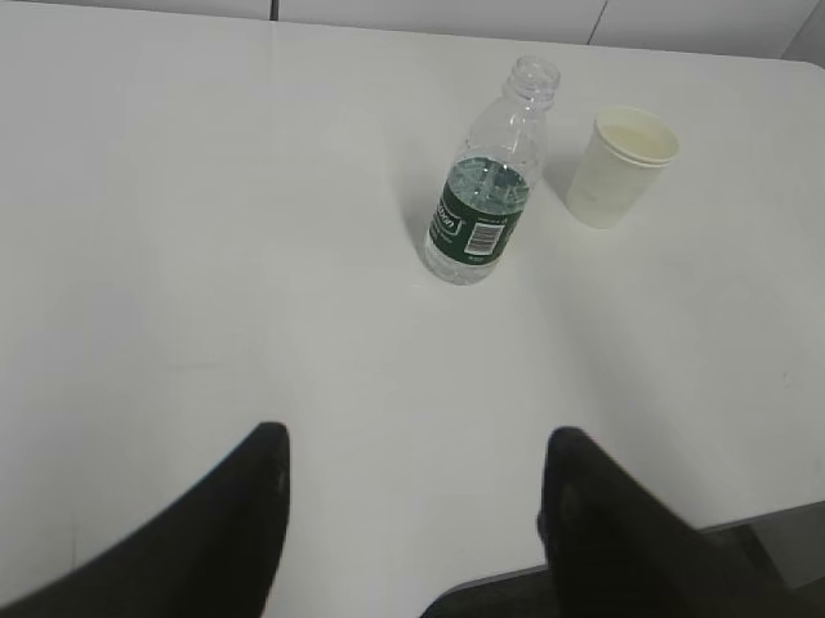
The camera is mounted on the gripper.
How far ahead, along the approach direction, is the bottle located at (494,174) from the gripper fingers, in cm? Digits only. -> 31.5
How far does the bottle located at (494,174) sit to either side of the jaws, in cm? Digits only. Use signs: + is right. -> 4.9
